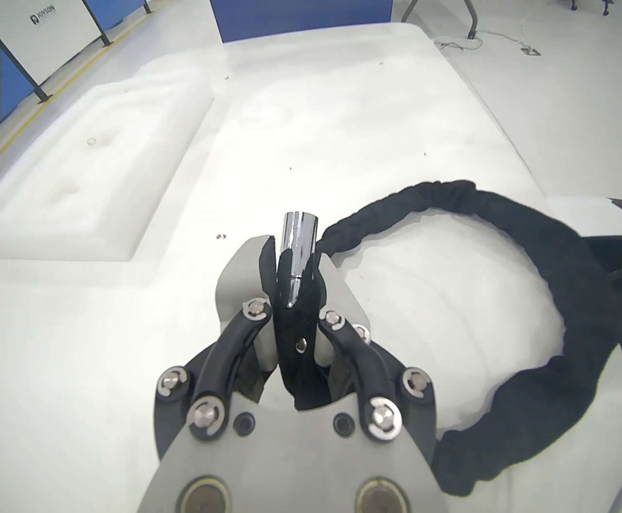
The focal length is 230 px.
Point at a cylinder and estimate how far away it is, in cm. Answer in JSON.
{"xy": [297, 257], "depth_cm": 12.0}
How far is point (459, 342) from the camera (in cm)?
14.2
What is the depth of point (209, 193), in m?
0.242
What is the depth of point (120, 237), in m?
0.206
